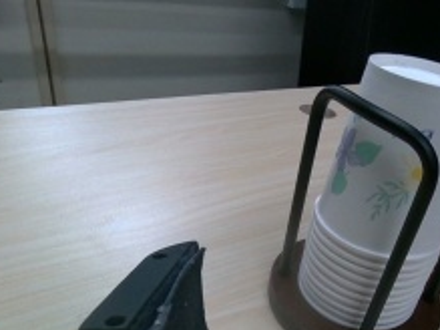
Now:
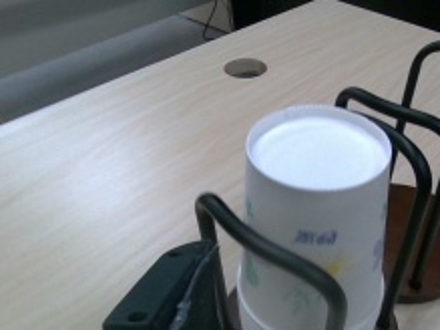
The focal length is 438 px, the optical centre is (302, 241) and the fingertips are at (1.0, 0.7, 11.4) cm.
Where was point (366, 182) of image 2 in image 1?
out of view
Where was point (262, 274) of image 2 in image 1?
[352, 177]
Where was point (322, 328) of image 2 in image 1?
[394, 240]
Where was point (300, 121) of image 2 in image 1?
[407, 68]
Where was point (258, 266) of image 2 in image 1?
[350, 169]
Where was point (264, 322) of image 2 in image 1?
[336, 233]
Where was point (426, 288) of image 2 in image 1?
out of view
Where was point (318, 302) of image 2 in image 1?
[399, 207]
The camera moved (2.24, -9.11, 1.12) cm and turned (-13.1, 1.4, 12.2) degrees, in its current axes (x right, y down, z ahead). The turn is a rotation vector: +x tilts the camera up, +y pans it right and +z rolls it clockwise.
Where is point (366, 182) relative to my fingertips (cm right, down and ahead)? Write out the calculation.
In image 1: out of view, so can't triangulate
Estimated depth ≈ 15.0 cm
Right of the camera = (x − centre x) × depth ÷ focal length = (366 − 302) × 15.0 ÷ 438 = 2.2 cm
Down from the camera = (y − centre y) × depth ÷ focal length = (182 − 241) × 15.0 ÷ 438 = -2.0 cm
Offset = (right, down, depth) − fingertips = (2.2, -2.0, 15.0) − (1.0, 0.7, 11.4) = (1.2, -2.7, 3.6) cm
Between the fingers? no
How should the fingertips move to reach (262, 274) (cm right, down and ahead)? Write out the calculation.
In image 1: (352, 177)
Lens distortion: small
With the camera's turn undone = (352, 177) rotated by (13.1, -1.4, -12.2) degrees = (317, 61)
Parallax in y = 61 − 274 = -213 px
Pixels from centre = 61 − 241 = -180 px
Depth = (focal length × move down − pixels from centre × move ahead) ÷ parallax = (438 × (-9.11) − (-180) × 1.12) ÷ (-213) = (-3990.18 − (-201.6)) ÷ (-213) = -3788.58 ÷ (-213) = 17.8 cm
Right of the camera = (x − centre x) × depth ÷ focal length = (262 − 302) × 17.8 ÷ 438 = -1.6 cm
Down from the camera = (y − centre y) × depth ÷ focal length = (274 − 241) × 17.8 ÷ 438 = 1.3 cm
Offset = (right, down, depth) − fingertips = (-1.6, 1.3, 17.8) − (1.0, 0.7, 11.4) = (-2.6, 0.6, 6.4) cm
Between the fingers? no
